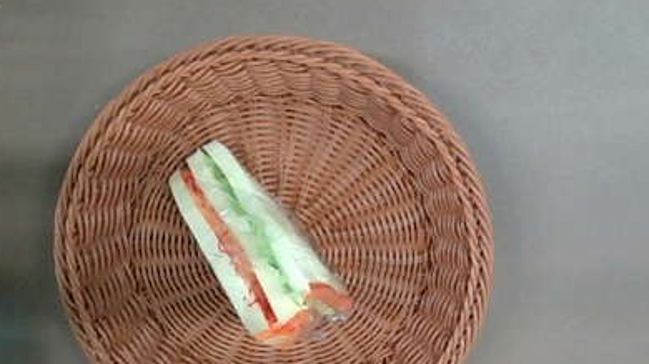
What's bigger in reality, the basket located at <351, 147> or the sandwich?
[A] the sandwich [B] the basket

B

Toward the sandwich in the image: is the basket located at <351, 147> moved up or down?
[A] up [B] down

B

